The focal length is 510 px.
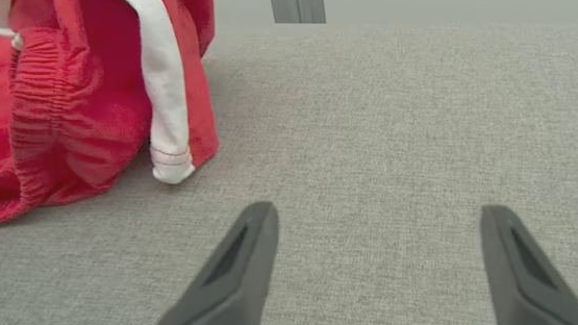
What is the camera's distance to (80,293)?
0.221 m

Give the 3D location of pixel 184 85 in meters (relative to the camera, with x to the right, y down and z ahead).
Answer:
(-0.047, -0.035, 0.246)

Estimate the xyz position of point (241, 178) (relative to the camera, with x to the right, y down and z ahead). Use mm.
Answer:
(-23, 8, 260)

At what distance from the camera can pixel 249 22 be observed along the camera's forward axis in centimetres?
77.4

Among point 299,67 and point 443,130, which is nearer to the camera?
point 443,130

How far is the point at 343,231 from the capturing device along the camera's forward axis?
0.729ft

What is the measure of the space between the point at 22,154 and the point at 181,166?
0.066m

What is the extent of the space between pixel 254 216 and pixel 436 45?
0.303m

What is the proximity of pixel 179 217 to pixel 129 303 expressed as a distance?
47 mm

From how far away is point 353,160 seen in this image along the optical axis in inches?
10.18

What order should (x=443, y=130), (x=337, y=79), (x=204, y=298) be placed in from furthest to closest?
(x=337, y=79), (x=443, y=130), (x=204, y=298)

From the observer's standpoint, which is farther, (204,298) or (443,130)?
(443,130)

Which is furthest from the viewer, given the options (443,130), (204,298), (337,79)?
(337,79)

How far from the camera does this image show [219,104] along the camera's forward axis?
32.2cm

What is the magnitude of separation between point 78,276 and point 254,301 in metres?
0.163

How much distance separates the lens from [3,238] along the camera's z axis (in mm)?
256

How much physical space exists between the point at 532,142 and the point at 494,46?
4.95 inches

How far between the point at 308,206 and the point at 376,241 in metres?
0.037

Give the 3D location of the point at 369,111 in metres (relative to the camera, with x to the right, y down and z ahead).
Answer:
(0.046, -0.029, 0.292)

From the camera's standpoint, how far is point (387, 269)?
0.203m

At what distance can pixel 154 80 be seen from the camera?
0.238m

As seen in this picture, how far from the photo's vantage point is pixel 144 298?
0.213 metres
